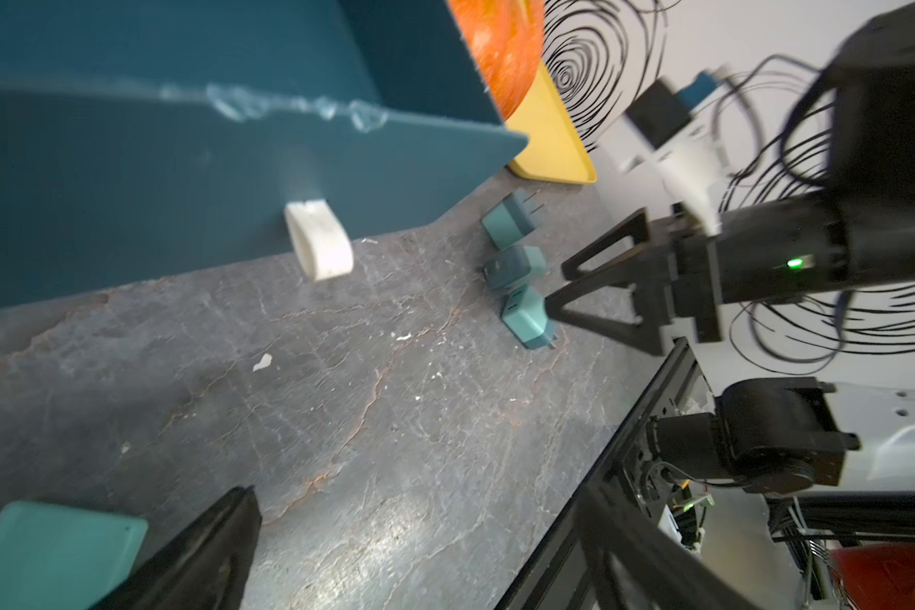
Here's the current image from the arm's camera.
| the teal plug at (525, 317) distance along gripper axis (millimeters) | 213 |
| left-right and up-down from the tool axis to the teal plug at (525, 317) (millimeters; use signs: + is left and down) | (-98, 63) |
